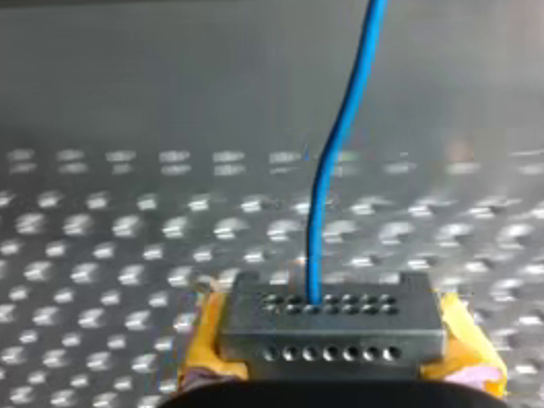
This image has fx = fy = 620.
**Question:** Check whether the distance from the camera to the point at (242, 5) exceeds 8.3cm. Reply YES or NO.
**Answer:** YES.

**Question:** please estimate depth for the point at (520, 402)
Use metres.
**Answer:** Somewhere near 0.221m.

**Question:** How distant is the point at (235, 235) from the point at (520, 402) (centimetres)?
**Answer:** Roughly 12.2cm in a straight line.

